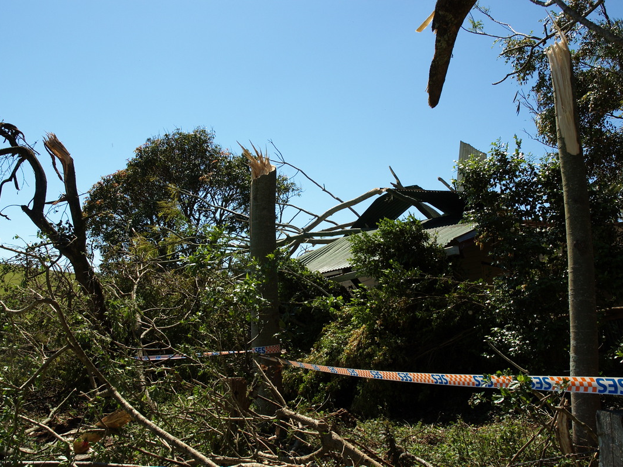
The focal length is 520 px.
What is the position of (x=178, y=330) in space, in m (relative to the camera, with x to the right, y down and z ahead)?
(-2.24, 1.64, 8.64)

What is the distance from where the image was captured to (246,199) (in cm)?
2578

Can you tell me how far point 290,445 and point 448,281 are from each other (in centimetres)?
319

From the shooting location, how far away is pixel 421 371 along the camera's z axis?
7.03 meters

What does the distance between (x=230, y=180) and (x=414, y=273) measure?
18.9m

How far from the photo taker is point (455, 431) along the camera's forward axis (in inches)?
213

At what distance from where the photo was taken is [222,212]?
23083mm

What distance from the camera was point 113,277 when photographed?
8479 millimetres

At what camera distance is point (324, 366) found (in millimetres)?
6824

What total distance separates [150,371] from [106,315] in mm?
896

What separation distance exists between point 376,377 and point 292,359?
3361mm

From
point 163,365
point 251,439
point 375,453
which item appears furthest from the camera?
point 163,365

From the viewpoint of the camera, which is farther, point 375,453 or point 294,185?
point 294,185

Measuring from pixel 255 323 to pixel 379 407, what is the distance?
199cm

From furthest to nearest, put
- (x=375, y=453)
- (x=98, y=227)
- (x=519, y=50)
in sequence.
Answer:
(x=98, y=227) > (x=519, y=50) > (x=375, y=453)

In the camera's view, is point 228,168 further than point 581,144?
Yes

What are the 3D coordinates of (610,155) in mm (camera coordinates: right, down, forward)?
(6691, -1747, 11751)

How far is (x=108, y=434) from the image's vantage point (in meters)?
4.74

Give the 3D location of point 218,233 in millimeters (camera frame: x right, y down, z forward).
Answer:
(-1013, 4, 5567)

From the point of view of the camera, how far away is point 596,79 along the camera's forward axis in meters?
12.3

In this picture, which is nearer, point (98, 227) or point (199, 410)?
point (199, 410)

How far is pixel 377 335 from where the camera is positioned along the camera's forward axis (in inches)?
279

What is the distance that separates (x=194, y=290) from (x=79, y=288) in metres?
2.40
